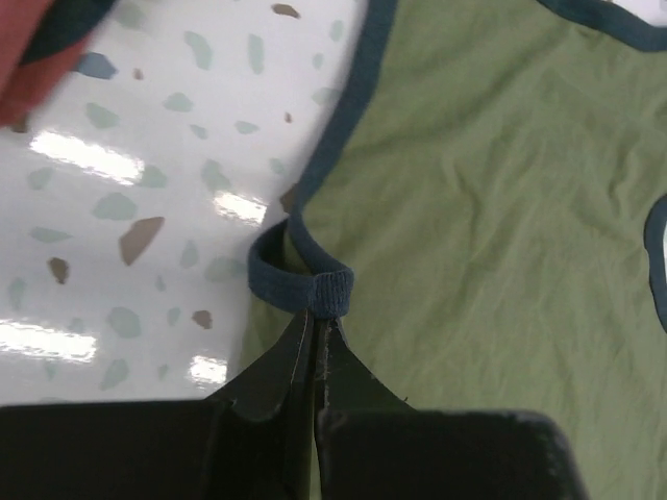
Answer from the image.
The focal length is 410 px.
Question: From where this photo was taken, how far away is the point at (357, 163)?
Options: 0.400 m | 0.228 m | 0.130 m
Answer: 0.228 m

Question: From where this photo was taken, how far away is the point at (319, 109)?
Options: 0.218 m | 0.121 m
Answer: 0.218 m

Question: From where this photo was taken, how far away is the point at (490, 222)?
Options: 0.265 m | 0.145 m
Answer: 0.265 m

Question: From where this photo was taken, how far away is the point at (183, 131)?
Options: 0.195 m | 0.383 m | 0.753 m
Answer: 0.195 m

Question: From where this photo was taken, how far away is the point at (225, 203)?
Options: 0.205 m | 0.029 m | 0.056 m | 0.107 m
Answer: 0.205 m

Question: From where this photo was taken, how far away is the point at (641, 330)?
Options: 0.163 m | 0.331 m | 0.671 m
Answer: 0.331 m

